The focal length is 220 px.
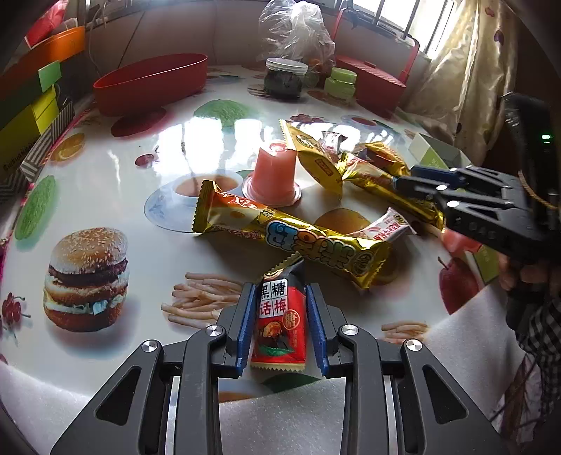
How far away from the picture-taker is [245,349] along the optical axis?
0.248 ft

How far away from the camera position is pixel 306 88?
359 millimetres

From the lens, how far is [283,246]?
0.13 metres

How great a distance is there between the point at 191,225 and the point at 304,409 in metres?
0.14

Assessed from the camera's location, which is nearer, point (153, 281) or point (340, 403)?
point (340, 403)

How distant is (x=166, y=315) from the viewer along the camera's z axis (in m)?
0.11

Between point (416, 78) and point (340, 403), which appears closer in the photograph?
point (340, 403)

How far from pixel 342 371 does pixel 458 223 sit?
11.8 cm

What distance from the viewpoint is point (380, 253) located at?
0.13 meters

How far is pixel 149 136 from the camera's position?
199 millimetres

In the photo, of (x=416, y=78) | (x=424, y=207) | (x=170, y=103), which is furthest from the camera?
(x=416, y=78)

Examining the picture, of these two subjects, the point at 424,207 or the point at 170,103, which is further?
the point at 170,103

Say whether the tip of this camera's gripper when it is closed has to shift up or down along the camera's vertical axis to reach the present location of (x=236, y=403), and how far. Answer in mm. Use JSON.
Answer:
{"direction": "down", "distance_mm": 57}

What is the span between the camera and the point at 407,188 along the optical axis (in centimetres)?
16.9

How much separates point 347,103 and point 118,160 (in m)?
0.40

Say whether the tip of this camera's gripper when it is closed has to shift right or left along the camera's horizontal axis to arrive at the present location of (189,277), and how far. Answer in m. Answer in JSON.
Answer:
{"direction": "left", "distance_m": 0.057}

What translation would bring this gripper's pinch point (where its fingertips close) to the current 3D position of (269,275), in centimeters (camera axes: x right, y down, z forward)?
(-0.5, -1.2, -1.3)

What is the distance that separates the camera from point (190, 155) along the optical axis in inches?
7.45

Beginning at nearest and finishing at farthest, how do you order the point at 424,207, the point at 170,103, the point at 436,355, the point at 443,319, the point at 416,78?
the point at 436,355
the point at 443,319
the point at 424,207
the point at 170,103
the point at 416,78

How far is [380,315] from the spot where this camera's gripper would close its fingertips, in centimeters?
7.8

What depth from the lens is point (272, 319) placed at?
0.10 meters

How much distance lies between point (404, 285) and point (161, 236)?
0.19 meters

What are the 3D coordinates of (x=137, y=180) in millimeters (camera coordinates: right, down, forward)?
(-128, -50, 162)

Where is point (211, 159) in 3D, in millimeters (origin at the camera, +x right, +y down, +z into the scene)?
(-64, -72, 190)

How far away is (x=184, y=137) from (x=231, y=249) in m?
0.15

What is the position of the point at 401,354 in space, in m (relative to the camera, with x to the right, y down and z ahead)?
(0.046, 0.045, 0.063)

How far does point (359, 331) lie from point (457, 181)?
7.02 inches
